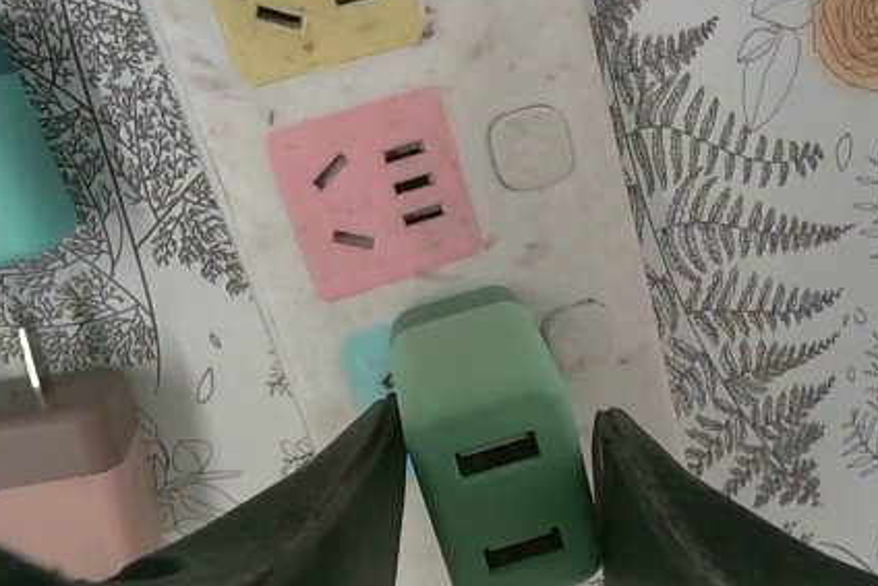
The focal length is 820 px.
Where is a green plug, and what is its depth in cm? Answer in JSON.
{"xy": [489, 487], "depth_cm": 13.0}
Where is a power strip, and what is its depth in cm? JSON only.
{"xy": [444, 94], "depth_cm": 15.3}
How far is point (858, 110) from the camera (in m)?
0.208
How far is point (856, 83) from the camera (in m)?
0.206
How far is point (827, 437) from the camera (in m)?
0.235
